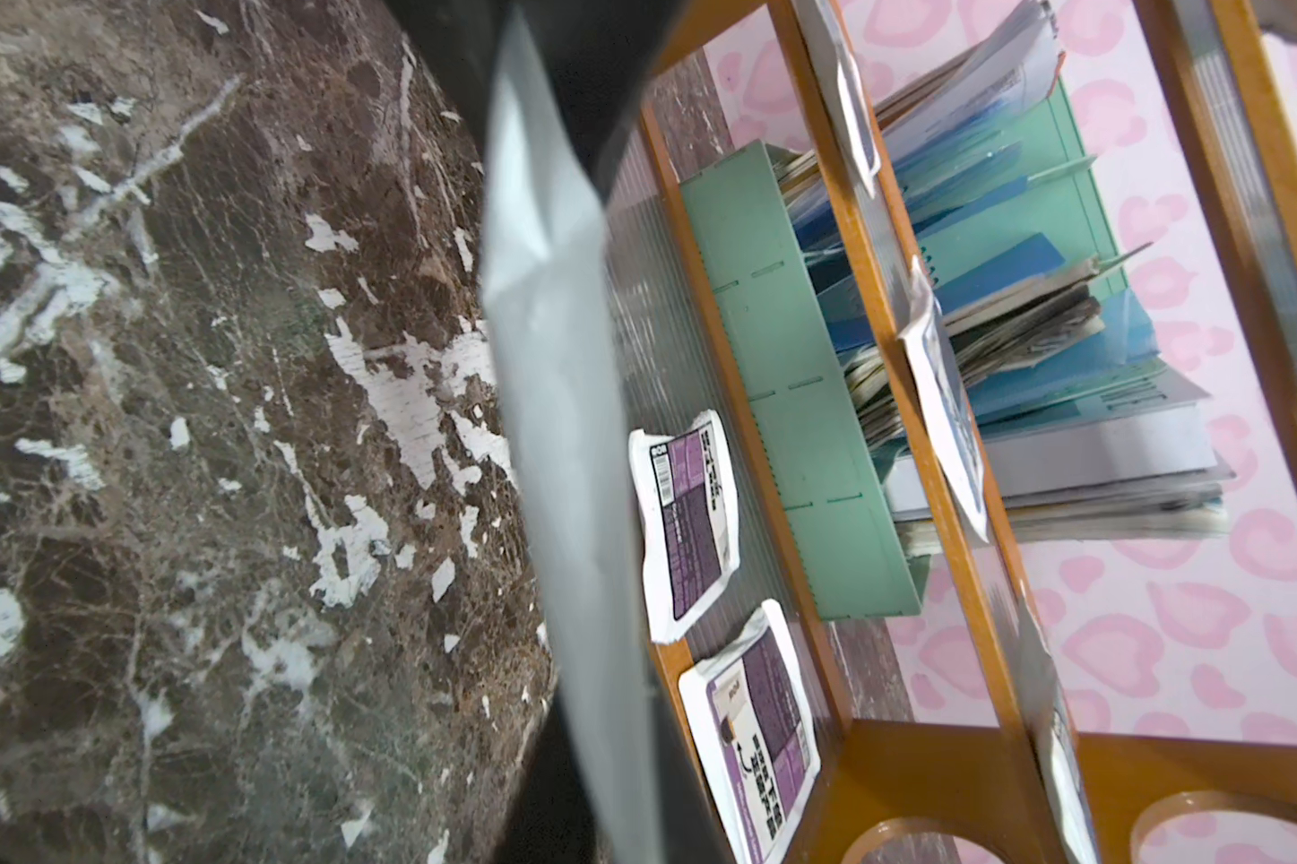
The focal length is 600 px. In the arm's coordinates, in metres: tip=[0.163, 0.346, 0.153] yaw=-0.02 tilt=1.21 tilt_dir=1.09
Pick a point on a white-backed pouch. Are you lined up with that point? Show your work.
White-backed pouch: at (679, 470)
Spot straight below the gripper: (237, 708)
Gap right in the image ≈ 0.167 m
Gap up in the image ≈ 0.105 m
Image right, in the arm's axes = (cos(yaw), sin(yaw)) = (cos(-0.02), sin(-0.02)) = (1.000, -0.020)
Image up, in the arm's axes = (-sin(yaw), cos(yaw)) = (0.020, 1.000)
Move = gap right × image right + gap up × image up = 0.167 × (1.000, -0.020) + 0.105 × (0.020, 1.000) = (0.169, 0.102) m
Goal = tip + move = (0.163, 0.346) + (0.169, 0.102) = (0.332, 0.448) m
Distance to move = √(0.169² + 0.102²) = 0.197 m
Lined up (within 0.02 m)? 0.197 ≥ 0.02, so no
